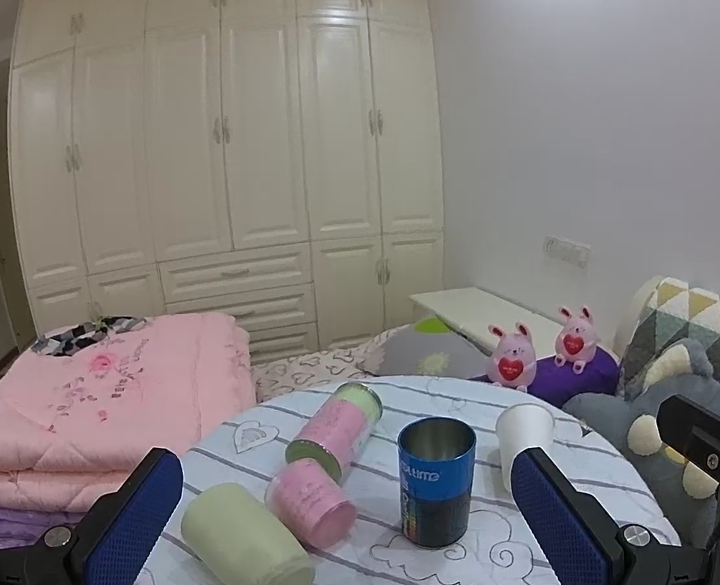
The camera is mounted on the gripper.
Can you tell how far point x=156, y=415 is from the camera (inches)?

About 32.1 in

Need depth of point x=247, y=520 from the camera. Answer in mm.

About 266 mm

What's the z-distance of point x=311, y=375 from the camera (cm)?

About 156.4 cm

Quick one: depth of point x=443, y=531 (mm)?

About 294 mm

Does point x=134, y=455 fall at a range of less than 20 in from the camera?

No

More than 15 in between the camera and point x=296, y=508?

No

